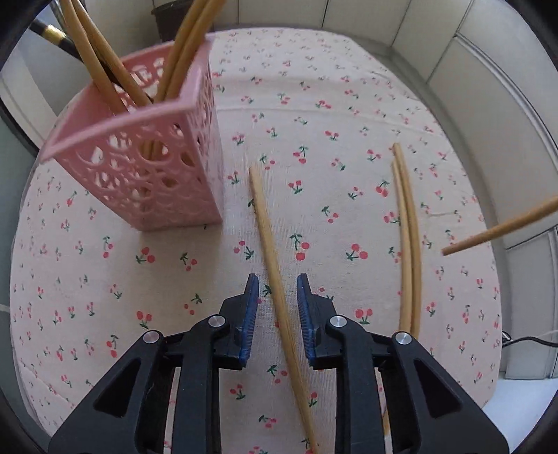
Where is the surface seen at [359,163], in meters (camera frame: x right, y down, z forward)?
(0.070, -0.056, 0.173)

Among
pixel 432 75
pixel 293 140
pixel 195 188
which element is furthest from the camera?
pixel 432 75

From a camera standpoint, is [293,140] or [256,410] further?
[293,140]

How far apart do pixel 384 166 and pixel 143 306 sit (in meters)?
0.227

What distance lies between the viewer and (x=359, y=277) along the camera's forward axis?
0.458 feet

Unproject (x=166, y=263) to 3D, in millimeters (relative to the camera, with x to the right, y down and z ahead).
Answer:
(-78, 24, 132)

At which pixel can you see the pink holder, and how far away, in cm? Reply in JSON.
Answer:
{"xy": [157, 174], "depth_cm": 8.2}

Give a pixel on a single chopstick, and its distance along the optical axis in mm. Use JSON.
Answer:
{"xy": [268, 240], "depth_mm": 142}

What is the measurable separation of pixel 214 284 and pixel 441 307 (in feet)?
0.599

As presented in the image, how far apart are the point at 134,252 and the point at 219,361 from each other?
11.0 centimetres

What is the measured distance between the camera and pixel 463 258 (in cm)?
15.2

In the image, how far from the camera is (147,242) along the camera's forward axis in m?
0.135

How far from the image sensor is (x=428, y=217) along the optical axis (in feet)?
0.531

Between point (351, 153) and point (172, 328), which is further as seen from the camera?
point (351, 153)

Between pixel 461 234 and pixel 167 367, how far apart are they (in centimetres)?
25.4

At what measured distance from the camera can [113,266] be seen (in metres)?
0.126

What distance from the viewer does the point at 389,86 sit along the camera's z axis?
22.9cm

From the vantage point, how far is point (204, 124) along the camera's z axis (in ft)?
0.286

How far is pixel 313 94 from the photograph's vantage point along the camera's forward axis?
0.650 ft

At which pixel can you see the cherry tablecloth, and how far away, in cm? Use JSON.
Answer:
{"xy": [314, 104], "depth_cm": 19.4}
